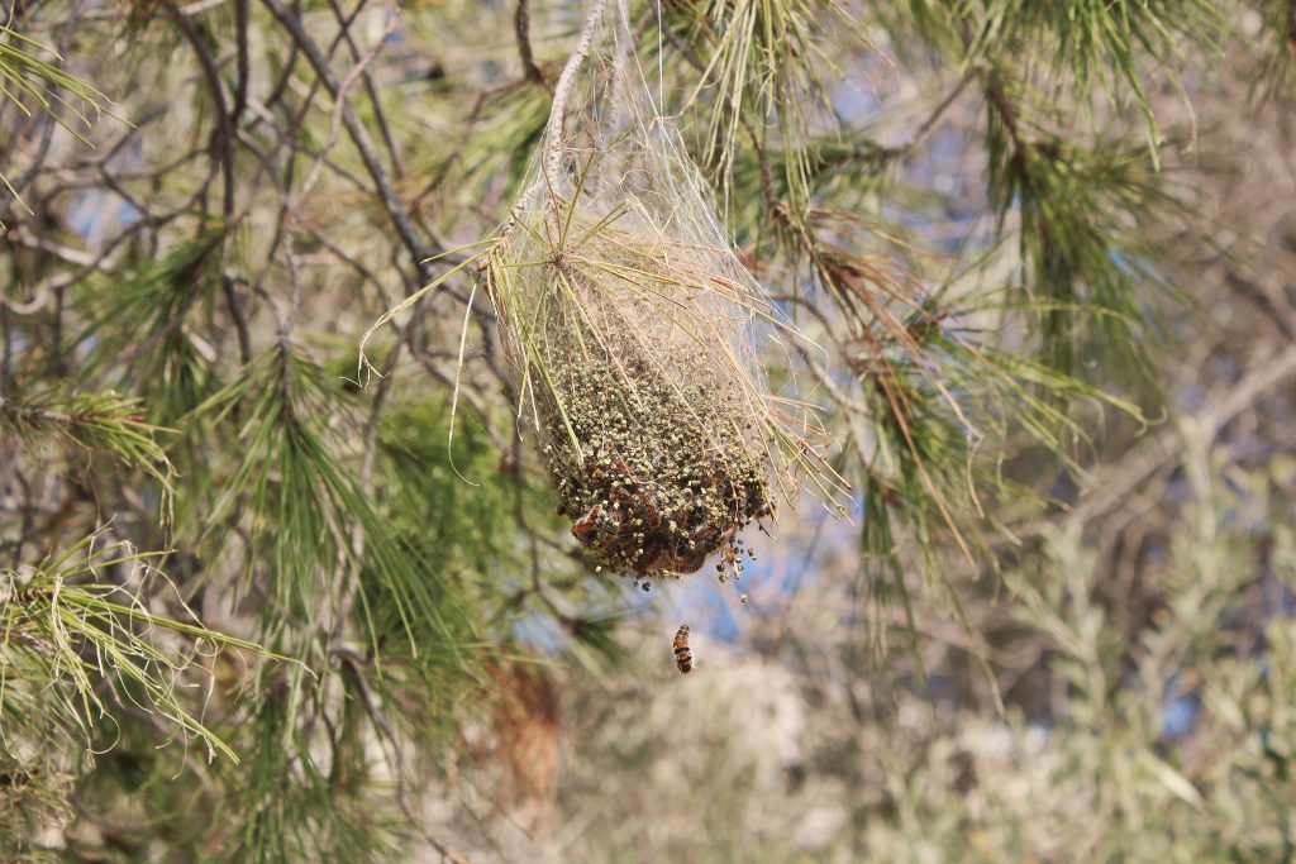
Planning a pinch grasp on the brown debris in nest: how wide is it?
It measures about 8.6 centimeters.
